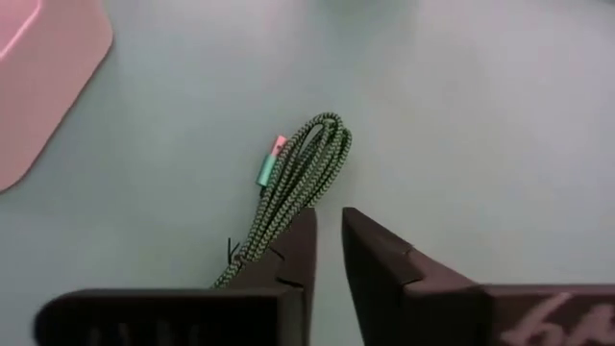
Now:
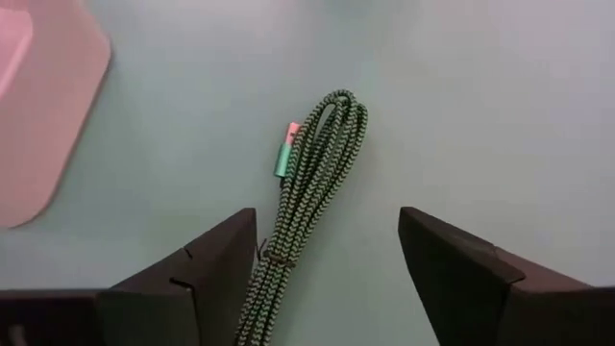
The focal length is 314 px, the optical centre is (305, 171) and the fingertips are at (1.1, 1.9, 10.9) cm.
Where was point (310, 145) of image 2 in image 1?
[294, 160]
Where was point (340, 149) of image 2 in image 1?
[322, 168]
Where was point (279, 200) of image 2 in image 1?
[257, 207]
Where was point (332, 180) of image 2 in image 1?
[311, 195]
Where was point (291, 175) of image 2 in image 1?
[272, 185]
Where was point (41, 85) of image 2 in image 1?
[39, 61]
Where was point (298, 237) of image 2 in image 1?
[271, 245]
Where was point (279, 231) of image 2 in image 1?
[253, 237]
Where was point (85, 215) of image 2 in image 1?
[56, 196]
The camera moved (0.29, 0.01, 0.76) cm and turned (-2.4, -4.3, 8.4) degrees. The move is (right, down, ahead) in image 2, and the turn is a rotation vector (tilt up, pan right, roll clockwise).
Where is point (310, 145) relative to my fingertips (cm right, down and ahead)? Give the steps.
Same point in image 1: (294, 160)
Lens distortion: small
Without the rotation = (294, 160) rotated by (2.4, 4.3, -8.4) degrees = (315, 147)
Parallax in x = 315 − 310 = 5 px, too small to triangulate
Depth by eye ≈ 16.5 cm
Right of the camera = (x − centre x) × depth / focal length = (310 − 305) × 16.5 / 314 = 0.3 cm
Down from the camera = (y − centre y) × depth / focal length = (145 − 171) × 16.5 / 314 = -1.4 cm
From the fingertips = (right, down, depth) − fingertips = (0.3, -1.4, 16.5) − (1.1, 1.9, 10.9) = (-0.8, -3.3, 5.6) cm
Between the fingers? no
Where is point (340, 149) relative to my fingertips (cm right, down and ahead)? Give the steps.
Same point in image 1: (322, 168)
Lens distortion: small
Without the rotation = (322, 168) rotated by (2.4, 4.3, -8.4) degrees = (344, 151)
Parallax in x = 344 − 340 = 4 px, too small to triangulate
Depth by eye ≈ 16.0 cm
Right of the camera = (x − centre x) × depth / focal length = (340 − 305) × 16.0 / 314 = 1.8 cm
Down from the camera = (y − centre y) × depth / focal length = (149 − 171) × 16.0 / 314 = -1.1 cm
From the fingertips = (right, down, depth) − fingertips = (1.8, -1.1, 16.0) − (1.1, 1.9, 10.9) = (0.7, -3.0, 5.1) cm
Between the fingers? no
